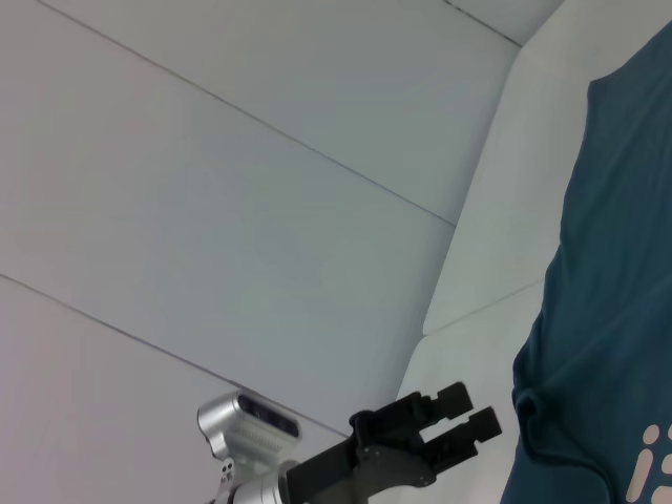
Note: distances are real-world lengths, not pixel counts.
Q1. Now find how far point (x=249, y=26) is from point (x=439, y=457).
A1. Straight line: 831 millimeters.

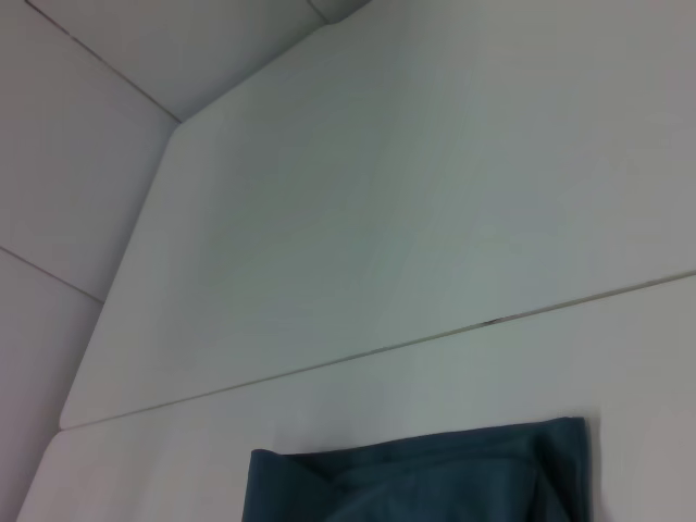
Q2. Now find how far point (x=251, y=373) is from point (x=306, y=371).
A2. Straight line: 86 millimeters.

